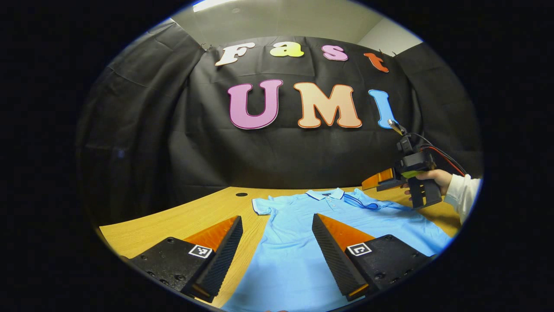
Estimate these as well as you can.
Is the camera more than 15 inches away from the black cloth wall at pixel 281,151?

yes

Which is the closer of the two, the light blue polo shirt at pixel 303,242 or the surface at 198,146?

light blue polo shirt at pixel 303,242

Need depth of the surface at 268,184 from the camera. Measure in inches. Roughly is fine. Leave out the unit.

26

Need depth of the wooden table at pixel 173,221 from the camera. Measure in inches. Roughly is fine. Leave out the unit.

10

What's the camera's distance to the surface at 269,111 (inches)? Roughly is fine. Leave out the unit.

24

